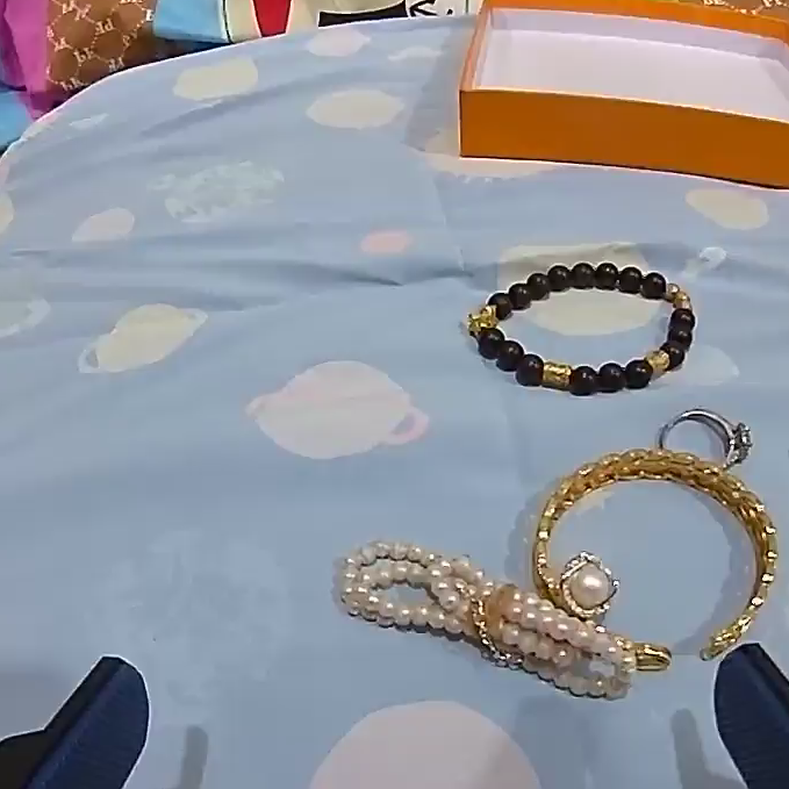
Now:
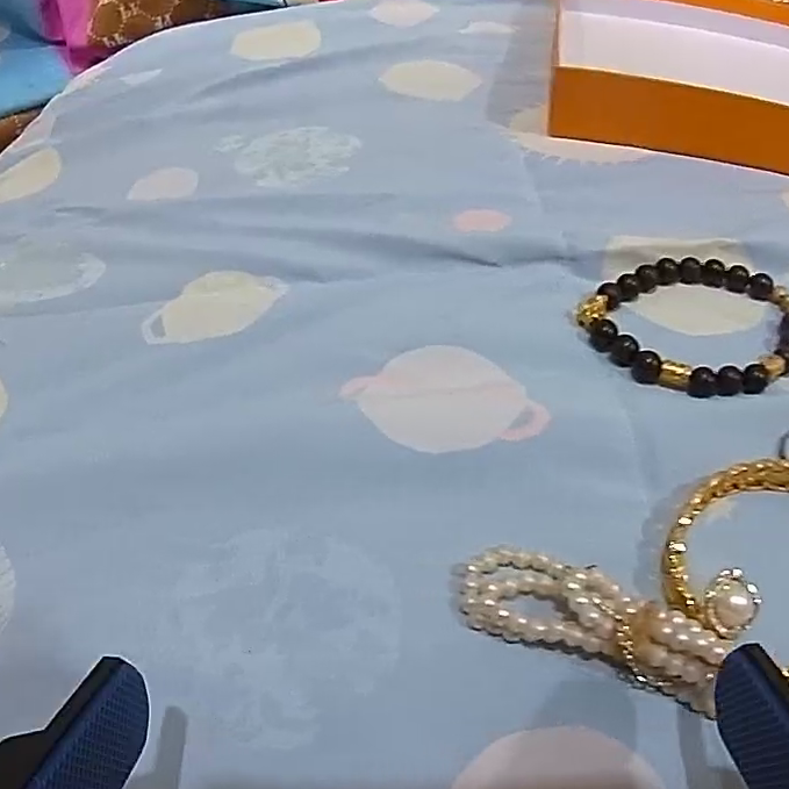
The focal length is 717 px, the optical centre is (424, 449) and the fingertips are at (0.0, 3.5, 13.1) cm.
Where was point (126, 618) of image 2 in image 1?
[59, 617]
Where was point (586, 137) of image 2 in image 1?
[496, 155]
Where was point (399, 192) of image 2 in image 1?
[313, 220]
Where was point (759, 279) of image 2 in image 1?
[651, 278]
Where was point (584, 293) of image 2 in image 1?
[476, 304]
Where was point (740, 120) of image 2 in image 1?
[651, 126]
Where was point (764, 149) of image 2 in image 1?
[674, 152]
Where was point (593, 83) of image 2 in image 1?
[500, 102]
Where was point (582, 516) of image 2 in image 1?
[458, 510]
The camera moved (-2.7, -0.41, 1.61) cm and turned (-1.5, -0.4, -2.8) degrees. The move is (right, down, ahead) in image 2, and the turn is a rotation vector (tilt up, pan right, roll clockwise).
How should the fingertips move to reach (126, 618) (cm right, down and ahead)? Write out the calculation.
In image 1: (59, 617)
Lens distortion: too large to triangulate
Depth ≈ 14.5 cm
Right of the camera ≈ -6.6 cm
Down from the camera ≈ 3.7 cm
Offset = (right, down, depth) - fingertips = (-6.6, 3.7, 14.5) - (0.0, 3.5, 13.1) = (-6.6, 0.2, 1.4) cm
If I closed now, would that point be between the fingertips? no
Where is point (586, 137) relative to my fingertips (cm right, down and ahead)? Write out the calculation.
In image 1: (496, 155)
Lens distortion: too large to triangulate
Depth ≈ 26.7 cm
Right of the camera ≈ 6.6 cm
Down from the camera ≈ -12.7 cm
Offset = (right, down, depth) - fingertips = (6.6, -12.7, 26.7) - (0.0, 3.5, 13.1) = (6.6, -16.2, 13.6) cm
If I closed now, would that point be between the fingertips? no
